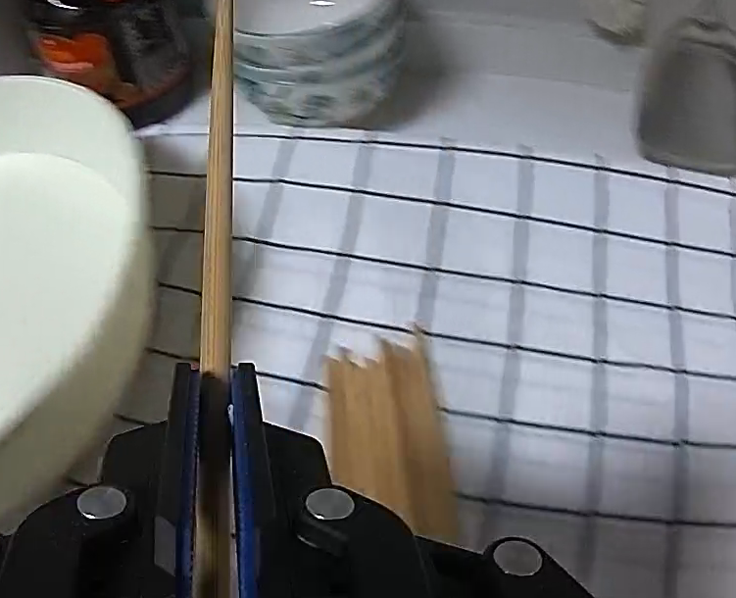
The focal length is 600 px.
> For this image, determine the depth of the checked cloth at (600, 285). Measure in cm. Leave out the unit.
31.4
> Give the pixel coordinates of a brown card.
Not in the image
